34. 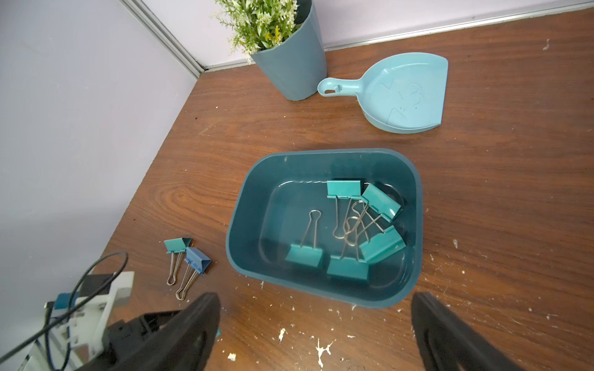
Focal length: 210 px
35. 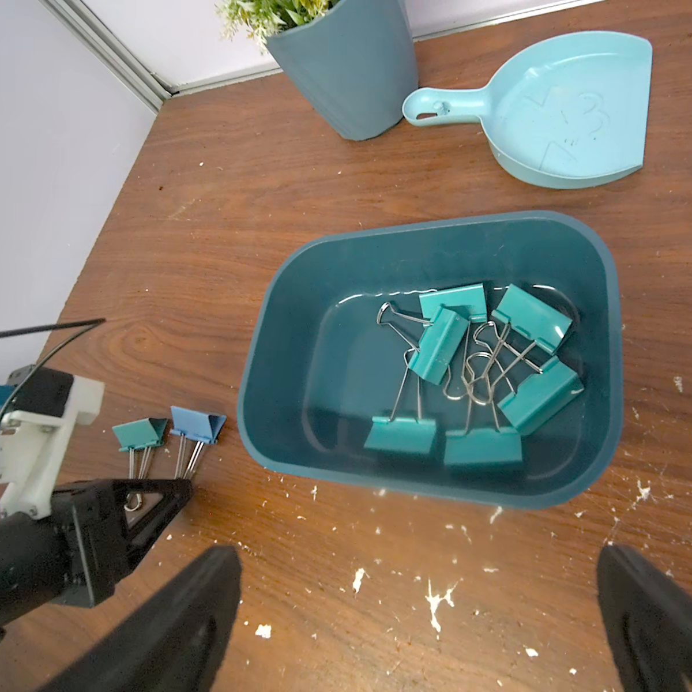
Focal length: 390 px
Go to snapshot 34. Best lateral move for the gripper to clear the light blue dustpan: left.
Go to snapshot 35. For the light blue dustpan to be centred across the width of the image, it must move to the left.
